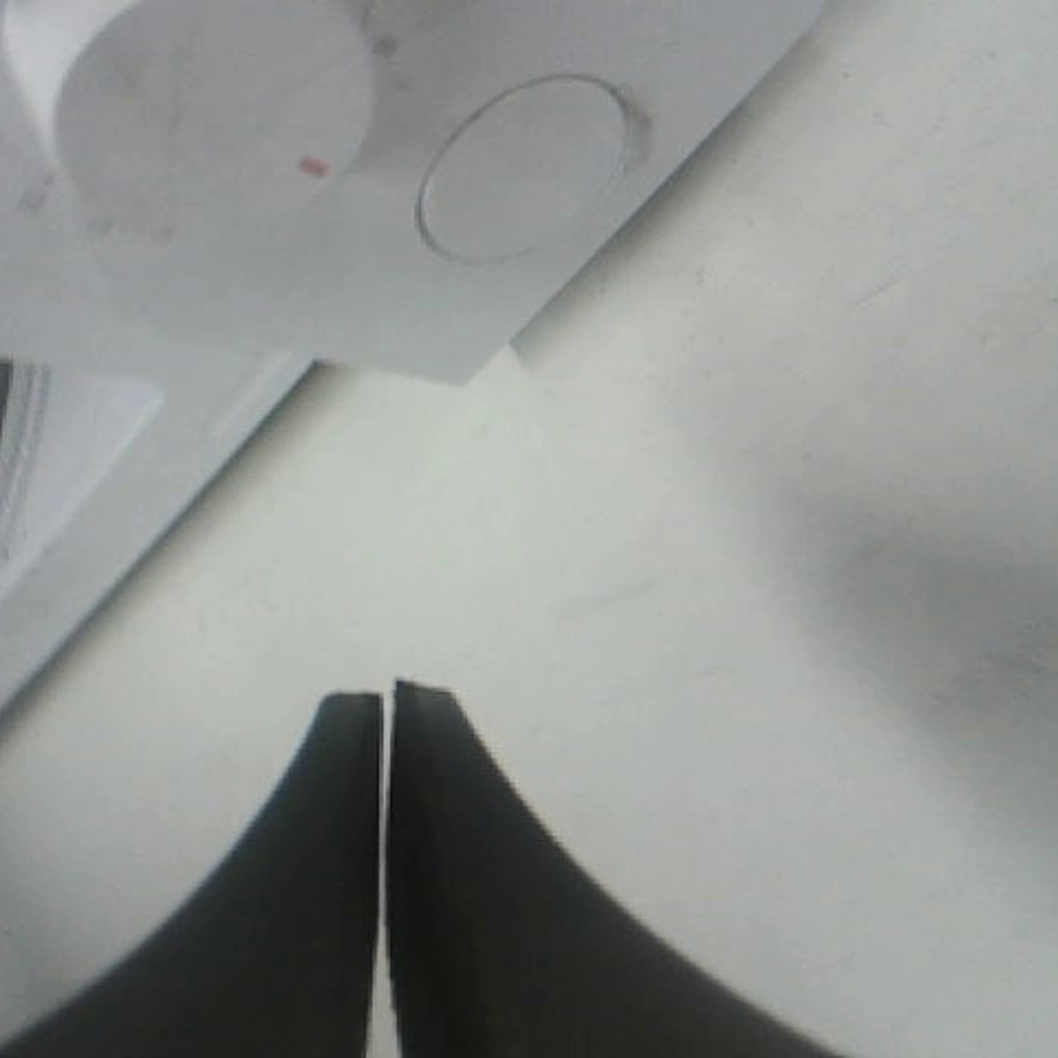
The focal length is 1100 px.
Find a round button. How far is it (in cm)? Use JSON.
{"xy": [523, 168], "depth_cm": 16.4}
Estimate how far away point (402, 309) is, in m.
0.18
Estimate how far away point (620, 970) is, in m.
0.07
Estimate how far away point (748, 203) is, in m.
0.19
